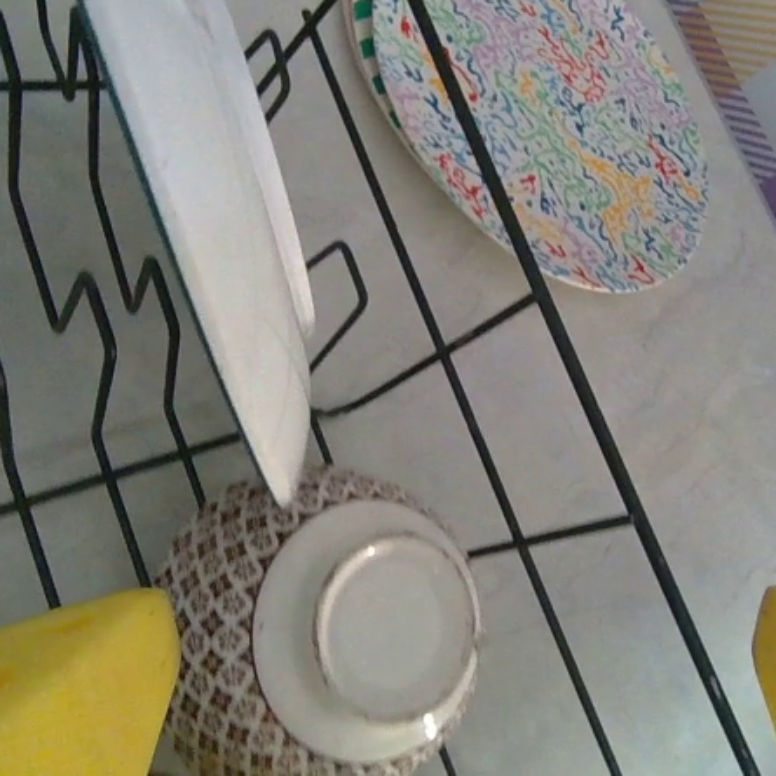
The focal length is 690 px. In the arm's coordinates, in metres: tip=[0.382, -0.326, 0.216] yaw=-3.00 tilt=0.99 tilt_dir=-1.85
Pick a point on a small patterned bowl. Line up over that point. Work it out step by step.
Small patterned bowl: pixel (347, 644)
Where the gripper would land: (225, 647)
Error right in the picture ≈ 0.028 m
Error up in the picture ≈ 0.000 m
Picture right, in the arm's axes = (cos(yaw), sin(yaw)) = (cos(-3.00), sin(-3.00)) = (-0.990, -0.141)
Picture up, in the arm's axes = (-sin(yaw), cos(yaw)) = (0.141, -0.990)
Move = error right × picture right + error up × picture up = 0.028 × (-0.990, -0.141) + 0.000 × (0.141, -0.990) = (-0.028, -0.004) m
Target = tip + move = (0.382, -0.326) + (-0.028, -0.004) = (0.354, -0.330) m
Length of the move = √((-0.028)² + (-0.004)²) = 0.028 m
Lined up already (within 0.02 m)? 0.028 ≥ 0.02, so no
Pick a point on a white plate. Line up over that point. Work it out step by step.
White plate: pixel (208, 208)
Where the gripper would land: (225, 647)
Error right in the picture ≈ -0.038 m
Error up in the picture ≈ 0.068 m
Picture right, in the arm's axes = (cos(yaw), sin(yaw)) = (cos(-3.00), sin(-3.00)) = (-0.990, -0.141)
Picture up, in the arm's axes = (-sin(yaw), cos(yaw)) = (0.141, -0.990)
Move = error right × picture right + error up × picture up = -0.038 × (-0.990, -0.141) + 0.068 × (0.141, -0.990) = (0.047, -0.062) m
Target = tip + move = (0.382, -0.326) + (0.047, -0.062) = (0.429, -0.388) m
Length of the move = √(0.047² + (-0.062)²) = 0.078 m
Lined up already (within 0.02 m)? 0.078 ≥ 0.02, so no
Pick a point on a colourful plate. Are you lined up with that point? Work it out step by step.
Colourful plate: pixel (539, 103)
Where the gripper would land: (225, 647)
Error right in the picture ≈ 0.157 m
Error up in the picture ≈ 0.307 m
Picture right, in the arm's axes = (cos(yaw), sin(yaw)) = (cos(-3.00), sin(-3.00)) = (-0.990, -0.141)
Picture up, in the arm's axes = (-sin(yaw), cos(yaw)) = (0.141, -0.990)
Move = error right × picture right + error up × picture up = 0.157 × (-0.990, -0.141) + 0.307 × (0.141, -0.990) = (-0.112, -0.326) m
Target = tip + move = (0.382, -0.326) + (-0.112, -0.326) = (0.270, -0.652) m
Length of the move = √((-0.112)² + (-0.326)²) = 0.345 m
Lined up (within 0.02 m)? 0.345 ≥ 0.02, so no
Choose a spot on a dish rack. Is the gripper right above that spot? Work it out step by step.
Dish rack: pixel (445, 353)
Where the gripper would land: (225, 647)
Error right in the picture ≈ 0.067 m
Error up in the picture ≈ 0.104 m
Picture right, in the arm's axes = (cos(yaw), sin(yaw)) = (cos(-3.00), sin(-3.00)) = (-0.990, -0.141)
Picture up, in the arm's axes = (-sin(yaw), cos(yaw)) = (0.141, -0.990)
Move = error right × picture right + error up × picture up = 0.067 × (-0.990, -0.141) + 0.104 × (0.141, -0.990) = (-0.052, -0.112) m
Target = tip + move = (0.382, -0.326) + (-0.052, -0.112) = (0.330, -0.438) m
Length of the move = √((-0.052)² + (-0.112)²) = 0.123 m
Lined up (within 0.02 m)? 0.123 ≥ 0.02, so no
